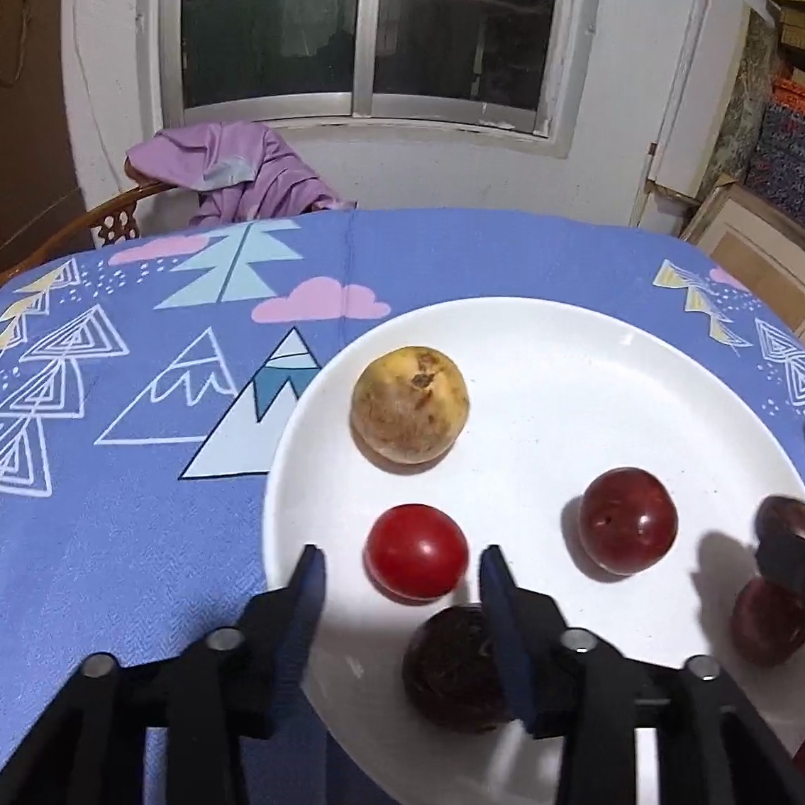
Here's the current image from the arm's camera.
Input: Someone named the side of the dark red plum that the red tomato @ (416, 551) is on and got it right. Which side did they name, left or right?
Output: left
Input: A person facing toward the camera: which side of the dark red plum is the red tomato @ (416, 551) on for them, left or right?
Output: right
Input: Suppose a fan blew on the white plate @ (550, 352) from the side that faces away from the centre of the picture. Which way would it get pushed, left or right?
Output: left
